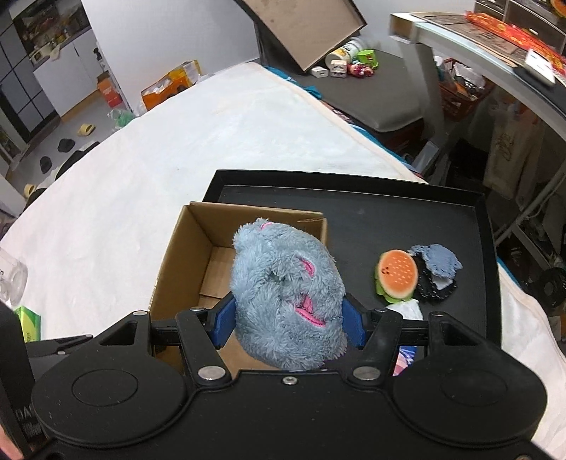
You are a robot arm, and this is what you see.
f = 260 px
(1) What depth would a depth sensor at the camera report for the spot at x=336, y=105?
Solution: 529 mm
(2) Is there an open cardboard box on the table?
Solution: Yes, there is.
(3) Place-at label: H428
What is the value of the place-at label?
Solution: H428
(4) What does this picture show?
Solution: A black gripper holds a fluffy grey-blue item over a white-covered table, with a cardboard box and a black tray of small items beneath it.
(5) Determine the additional camera distance of the point at x=396, y=274 over the grey-blue plush toy at x=287, y=293.
Solution: 158 mm
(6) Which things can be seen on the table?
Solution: A cardboard box, a black tray, a fluffy grey-blue item with pink details, and several small colourful items are on the table.
